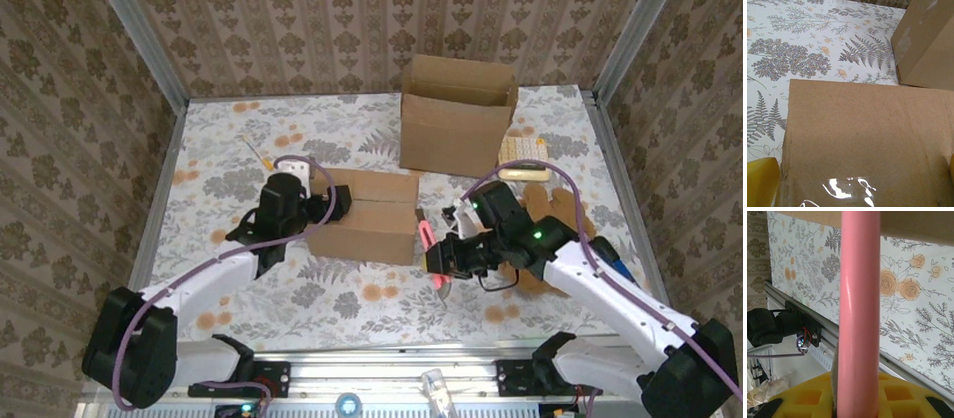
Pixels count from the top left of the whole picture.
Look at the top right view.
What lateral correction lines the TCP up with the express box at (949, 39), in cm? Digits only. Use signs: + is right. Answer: 12.7
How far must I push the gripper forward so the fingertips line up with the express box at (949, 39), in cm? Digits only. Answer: 19.7
